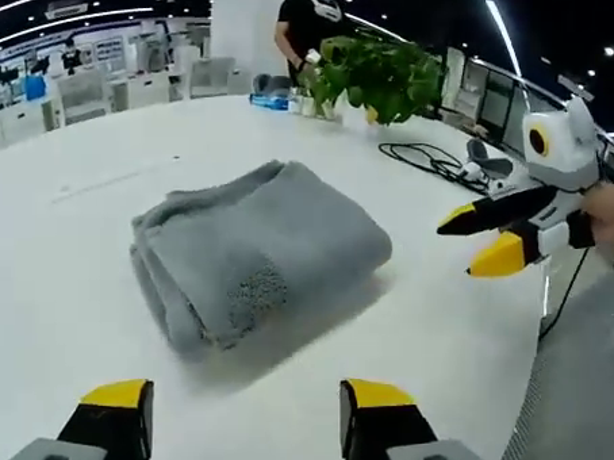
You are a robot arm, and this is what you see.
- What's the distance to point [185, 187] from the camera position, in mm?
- 371 millimetres
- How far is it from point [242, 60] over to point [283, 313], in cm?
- 338.1 centimetres
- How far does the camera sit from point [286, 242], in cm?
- 21.8 centimetres
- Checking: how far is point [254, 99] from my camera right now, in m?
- 0.932 metres
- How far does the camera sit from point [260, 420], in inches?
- 5.9 inches
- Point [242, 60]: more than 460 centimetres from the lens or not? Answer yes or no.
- No
